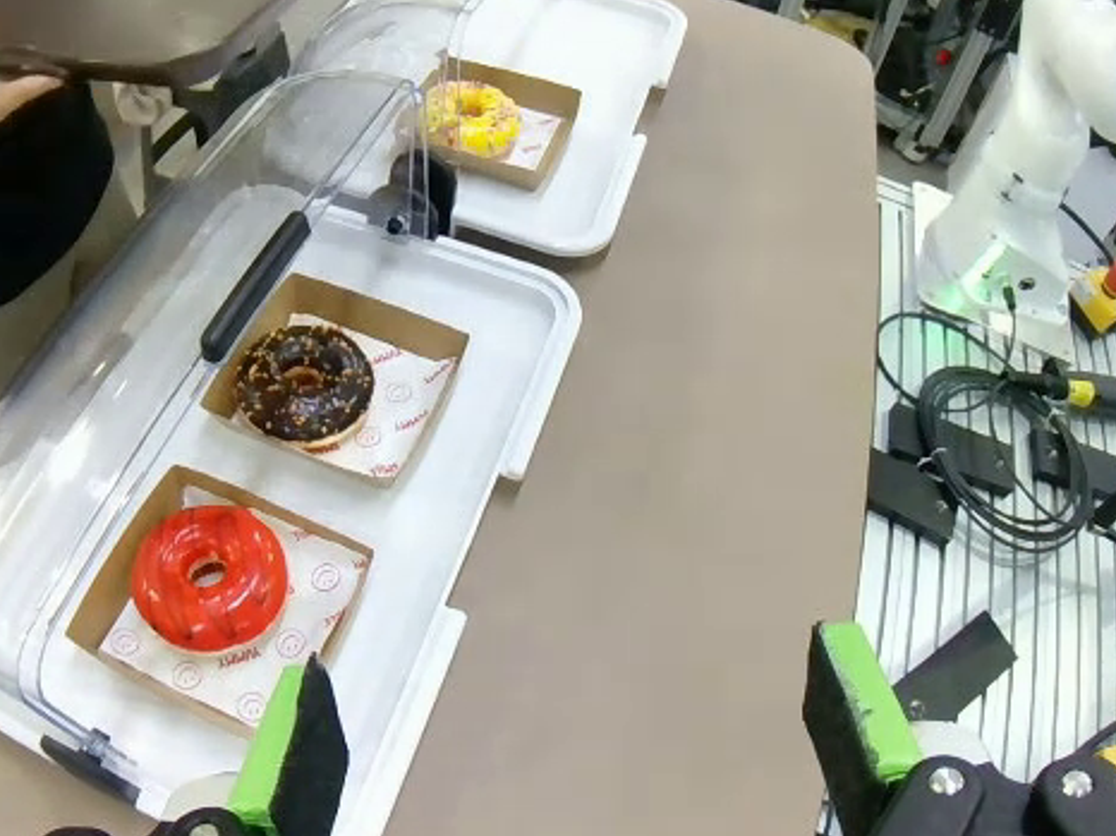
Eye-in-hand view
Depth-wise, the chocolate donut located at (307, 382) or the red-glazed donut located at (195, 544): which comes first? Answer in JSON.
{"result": "red-glazed donut"}
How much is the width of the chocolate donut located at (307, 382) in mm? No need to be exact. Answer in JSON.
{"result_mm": 90}
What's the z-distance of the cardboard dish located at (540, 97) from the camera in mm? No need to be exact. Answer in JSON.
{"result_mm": 793}
